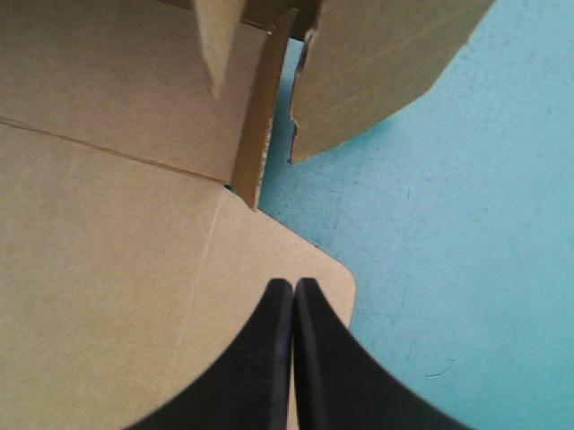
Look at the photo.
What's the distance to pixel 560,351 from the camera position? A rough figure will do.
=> 28 centimetres.
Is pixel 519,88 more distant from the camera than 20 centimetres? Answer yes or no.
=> Yes.
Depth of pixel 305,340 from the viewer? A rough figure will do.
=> 9 centimetres.
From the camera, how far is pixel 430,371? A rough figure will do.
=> 28 centimetres.
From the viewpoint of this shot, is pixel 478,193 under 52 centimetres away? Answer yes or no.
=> Yes.
